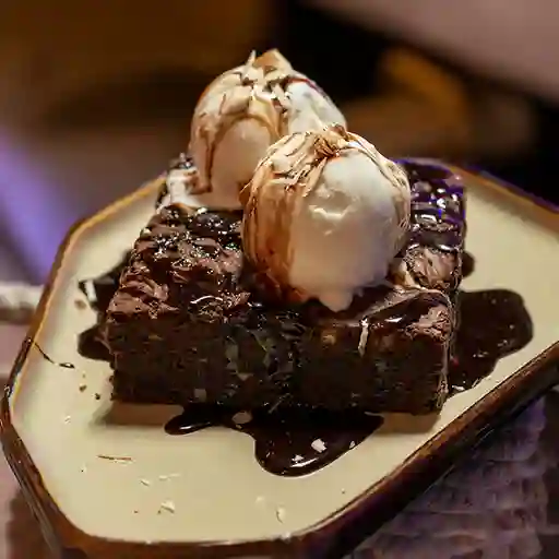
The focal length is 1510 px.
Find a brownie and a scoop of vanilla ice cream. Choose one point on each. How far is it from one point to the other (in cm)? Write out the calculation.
Brownie: pixel (274, 342), depth ~ 43.6 cm
Scoop of vanilla ice cream: pixel (324, 215), depth ~ 43.1 cm
Difference across the image ~ 3.9 cm
Depth difference = 43.6 - 43.1 = 0.5 cm
Total distance = sqrt(difference across the image**2 + depth difference**2) = sqrt(3.9**2 + 0.5**2) = 3.9 cm
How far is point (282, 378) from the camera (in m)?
0.444
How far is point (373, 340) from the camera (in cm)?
43.1
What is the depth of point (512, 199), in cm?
54.4
